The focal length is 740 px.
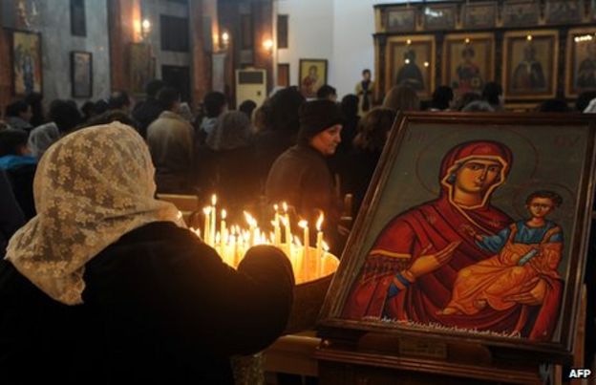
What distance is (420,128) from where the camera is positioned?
2.51 metres

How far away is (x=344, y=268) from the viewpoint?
2.22m

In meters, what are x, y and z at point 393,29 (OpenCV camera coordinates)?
(2.17, -3.72, 16.86)

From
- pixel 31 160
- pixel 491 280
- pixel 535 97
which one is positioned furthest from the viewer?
pixel 535 97

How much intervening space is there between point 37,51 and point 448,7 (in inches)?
349

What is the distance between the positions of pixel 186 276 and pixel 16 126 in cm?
663

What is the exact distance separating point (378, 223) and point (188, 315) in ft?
2.60

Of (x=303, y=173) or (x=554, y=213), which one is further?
(x=303, y=173)

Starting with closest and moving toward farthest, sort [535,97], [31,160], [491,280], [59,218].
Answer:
1. [59,218]
2. [491,280]
3. [31,160]
4. [535,97]

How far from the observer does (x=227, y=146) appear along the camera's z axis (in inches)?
230

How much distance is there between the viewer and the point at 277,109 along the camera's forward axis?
5.23m

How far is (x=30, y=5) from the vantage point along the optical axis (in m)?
12.6

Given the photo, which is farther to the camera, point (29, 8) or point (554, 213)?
point (29, 8)

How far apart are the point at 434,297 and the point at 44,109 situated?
476 inches

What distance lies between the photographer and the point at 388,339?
6.95ft

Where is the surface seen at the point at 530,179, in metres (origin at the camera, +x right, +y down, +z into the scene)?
(0.70, -0.04, 2.24)

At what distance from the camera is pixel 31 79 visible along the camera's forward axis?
40.9 ft

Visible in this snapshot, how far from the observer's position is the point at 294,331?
226 cm

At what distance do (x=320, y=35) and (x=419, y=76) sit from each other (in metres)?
4.14

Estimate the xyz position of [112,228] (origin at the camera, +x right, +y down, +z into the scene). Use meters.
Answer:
(-0.44, 0.09, 1.74)

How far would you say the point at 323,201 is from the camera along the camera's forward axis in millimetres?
3680

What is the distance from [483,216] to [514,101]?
14.7 m

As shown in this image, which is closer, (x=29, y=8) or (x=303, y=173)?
(x=303, y=173)
